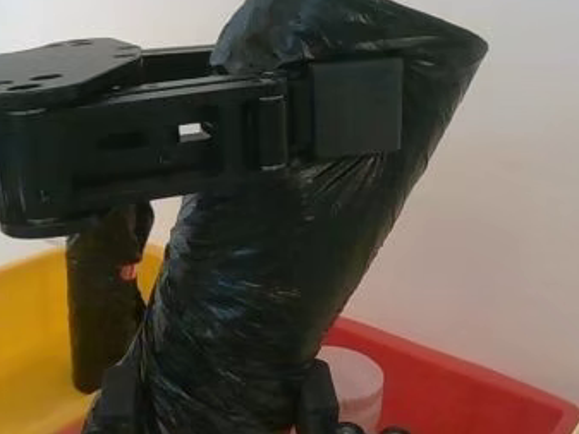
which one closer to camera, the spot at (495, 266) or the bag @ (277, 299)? bag @ (277, 299)
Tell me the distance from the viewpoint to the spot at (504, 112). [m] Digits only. 0.422
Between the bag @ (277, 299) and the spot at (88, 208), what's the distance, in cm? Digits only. 4.4
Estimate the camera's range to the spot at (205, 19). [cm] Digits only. 52.2
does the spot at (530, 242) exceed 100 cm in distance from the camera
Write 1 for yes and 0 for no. 0
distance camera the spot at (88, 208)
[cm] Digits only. 11.5
